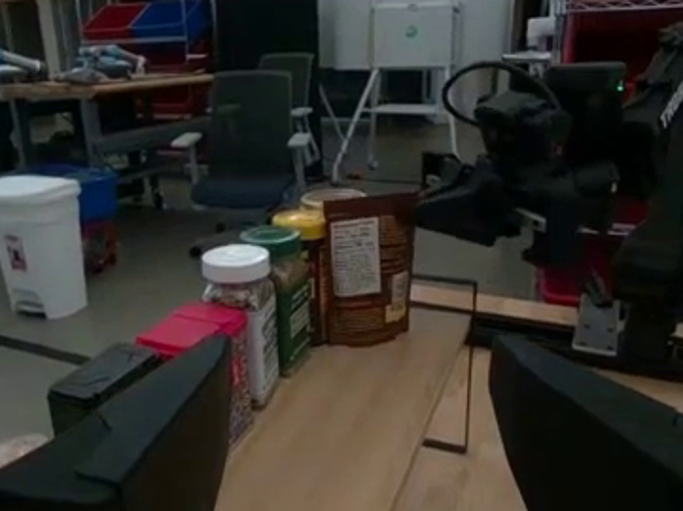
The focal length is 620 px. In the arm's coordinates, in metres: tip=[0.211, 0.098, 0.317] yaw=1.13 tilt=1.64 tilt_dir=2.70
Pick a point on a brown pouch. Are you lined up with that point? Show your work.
Brown pouch: at (369, 224)
Spot straight below the gripper: below the image
Gap right in the image ≈ 0.039 m
Gap up in the image ≈ 0.378 m
Image right, in the arm's axes = (cos(yaw), sin(yaw)) = (cos(1.13), sin(1.13)) = (0.427, 0.904)
Image up, in the arm's axes = (-sin(yaw), cos(yaw)) = (-0.904, 0.427)
Move = gap right × image right + gap up × image up = 0.039 × (0.427, 0.904) + 0.378 × (-0.904, 0.427) = (-0.325, 0.197) m
Goal = tip + move = (0.211, 0.098) + (-0.325, 0.197) = (-0.114, 0.295) m
Distance to move = √((-0.325)² + 0.197²) = 0.380 m
Lined up (within 0.02 m)? 0.380 ≥ 0.02, so no
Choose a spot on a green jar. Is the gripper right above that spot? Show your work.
Green jar: at (273, 237)
Spot straight below the gripper: below the image
Gap right in the image ≈ -0.035 m
Gap up in the image ≈ 0.327 m
Image right, in the arm's axes = (cos(yaw), sin(yaw)) = (cos(1.13), sin(1.13)) = (0.427, 0.904)
Image up, in the arm's axes = (-sin(yaw), cos(yaw)) = (-0.904, 0.427)
Move = gap right × image right + gap up × image up = -0.035 × (0.427, 0.904) + 0.327 × (-0.904, 0.427) = (-0.311, 0.108) m
Goal = tip + move = (0.211, 0.098) + (-0.311, 0.108) = (-0.100, 0.206) m
Distance to move = √((-0.311)² + 0.108²) = 0.329 m
Lined up (within 0.02 m)? 0.329 ≥ 0.02, so no
